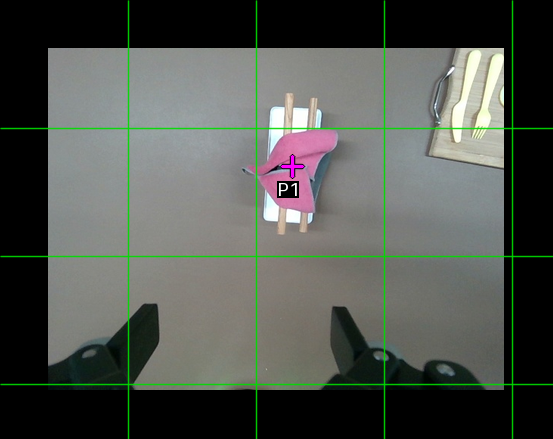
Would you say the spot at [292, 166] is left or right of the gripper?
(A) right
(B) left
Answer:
A
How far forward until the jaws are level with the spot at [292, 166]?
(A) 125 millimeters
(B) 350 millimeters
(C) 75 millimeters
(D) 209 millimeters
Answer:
B
